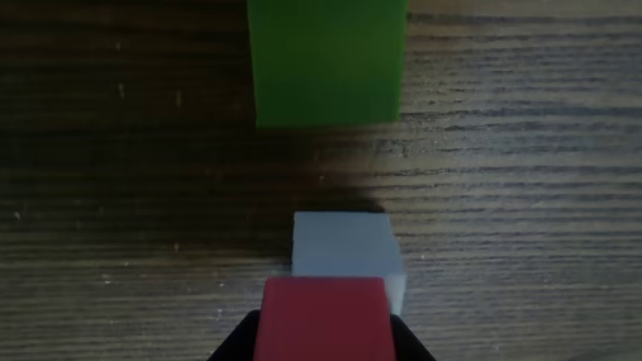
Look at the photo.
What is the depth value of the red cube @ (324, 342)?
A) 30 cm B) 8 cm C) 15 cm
B) 8 cm
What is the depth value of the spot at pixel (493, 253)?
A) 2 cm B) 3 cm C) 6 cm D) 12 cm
D) 12 cm
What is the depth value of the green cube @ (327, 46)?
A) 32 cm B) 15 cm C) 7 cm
C) 7 cm
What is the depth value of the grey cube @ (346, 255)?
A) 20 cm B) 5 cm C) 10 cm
C) 10 cm
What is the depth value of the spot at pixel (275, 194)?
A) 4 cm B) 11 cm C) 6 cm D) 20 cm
B) 11 cm
